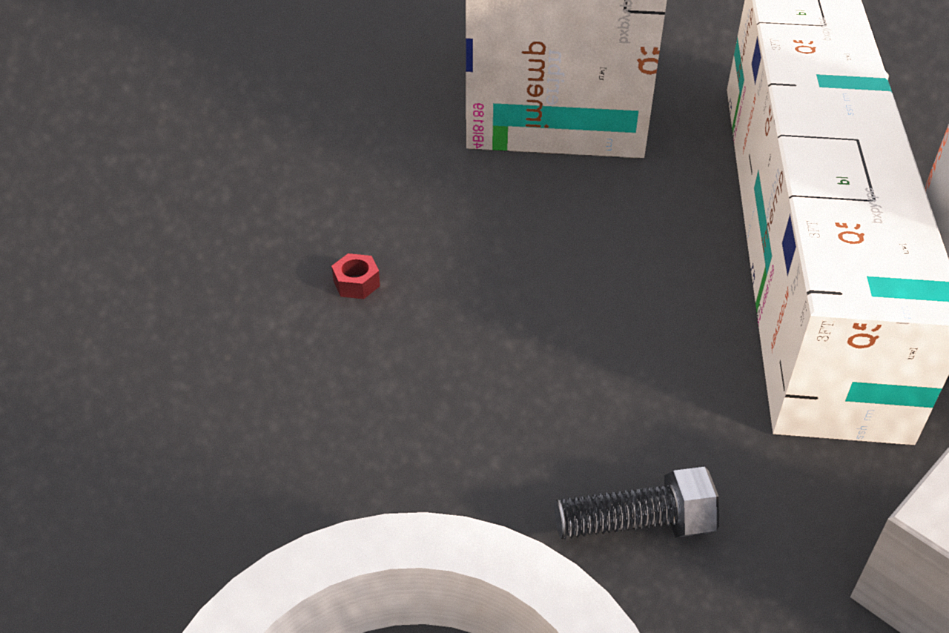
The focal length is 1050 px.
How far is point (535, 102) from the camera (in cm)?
36.2
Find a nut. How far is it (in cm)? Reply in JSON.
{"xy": [356, 268], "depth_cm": 32.8}
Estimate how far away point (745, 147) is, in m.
0.357
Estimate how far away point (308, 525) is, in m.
0.264
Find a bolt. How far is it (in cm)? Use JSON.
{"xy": [646, 508], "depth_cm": 25.5}
